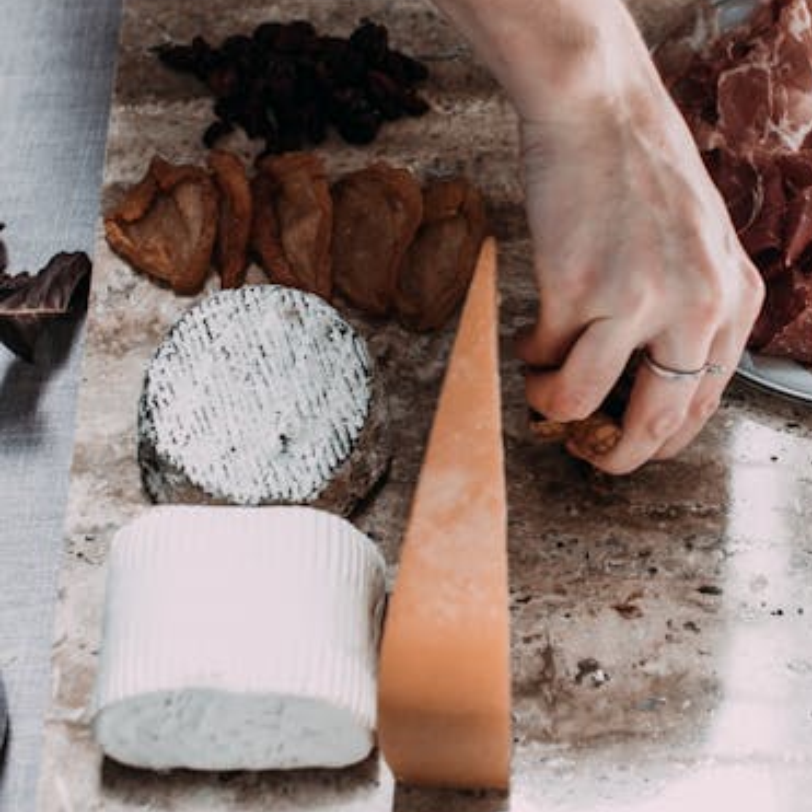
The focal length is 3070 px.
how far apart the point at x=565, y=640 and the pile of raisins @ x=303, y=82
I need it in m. It comes to 0.276 meters.
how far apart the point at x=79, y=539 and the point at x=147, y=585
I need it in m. It comes to 0.088 meters.
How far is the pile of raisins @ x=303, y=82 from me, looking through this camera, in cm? About 129.1 centimeters from the camera.
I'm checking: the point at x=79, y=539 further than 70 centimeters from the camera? yes
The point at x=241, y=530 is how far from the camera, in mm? I'd say 1111 millimeters.
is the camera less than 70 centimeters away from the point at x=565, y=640 no
